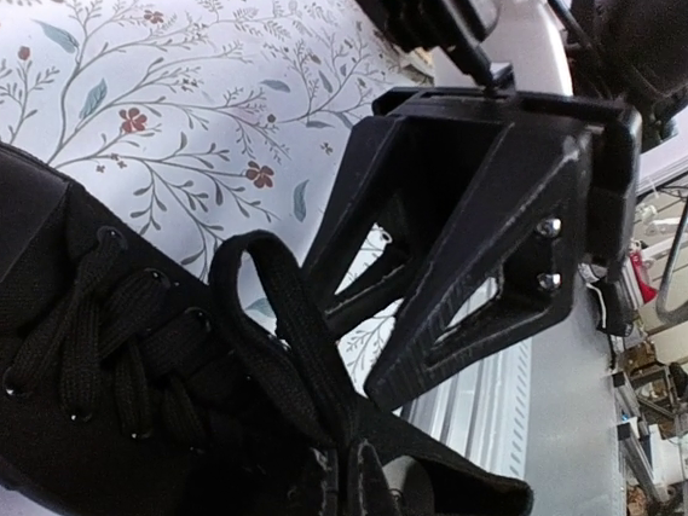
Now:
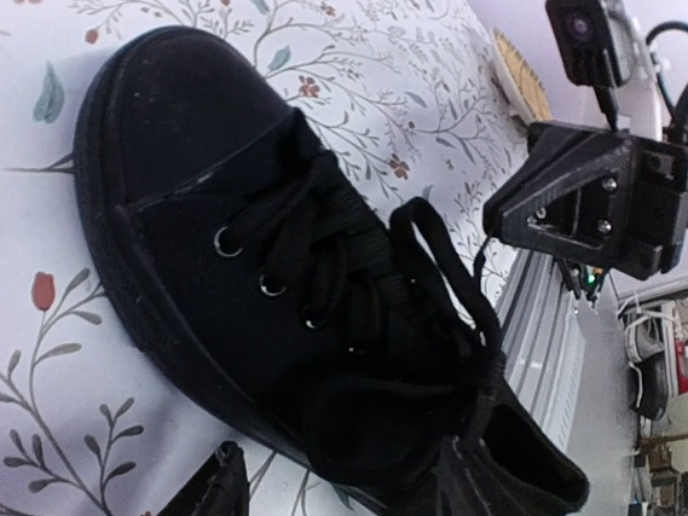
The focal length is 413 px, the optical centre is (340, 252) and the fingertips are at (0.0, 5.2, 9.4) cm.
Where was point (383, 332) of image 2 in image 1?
[210, 438]
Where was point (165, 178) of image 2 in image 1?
out of view
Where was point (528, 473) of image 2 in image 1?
[458, 503]
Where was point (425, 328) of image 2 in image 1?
[258, 419]
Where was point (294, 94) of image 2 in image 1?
[114, 137]
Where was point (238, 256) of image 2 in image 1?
[32, 397]
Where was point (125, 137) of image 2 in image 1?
out of view
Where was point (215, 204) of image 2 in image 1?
out of view
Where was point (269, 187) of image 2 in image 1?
[48, 307]
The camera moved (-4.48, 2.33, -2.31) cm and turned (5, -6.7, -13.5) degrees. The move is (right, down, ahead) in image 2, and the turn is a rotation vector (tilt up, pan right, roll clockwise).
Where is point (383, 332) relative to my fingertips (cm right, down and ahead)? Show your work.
Same point in image 1: (210, 438)
Lens distortion: too large to triangulate
Depth by eye ≈ 11.7 cm
Right of the camera = (x − centre x) × depth / focal length = (383 − 340) × 11.7 / 413 = 1.2 cm
Down from the camera = (y − centre y) × depth / focal length = (332 − 252) × 11.7 / 413 = 2.3 cm
Offset = (right, down, depth) − fingertips = (1.2, 2.3, 11.7) − (0.0, 5.2, 9.4) = (1.2, -2.9, 2.3) cm
If I closed now, would that point be between the fingertips? no
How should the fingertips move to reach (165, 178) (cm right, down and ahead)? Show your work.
Same point in image 1: out of view, so can't triangulate
Depth by eye ≈ 9.7 cm
Right of the camera ≈ -4.5 cm
Down from the camera ≈ -1.9 cm
Offset = (right, down, depth) − fingertips = (-4.5, -1.9, 9.7) − (0.0, 5.2, 9.4) = (-4.5, -7.1, 0.3) cm
If I closed now, would that point be between the fingertips? no
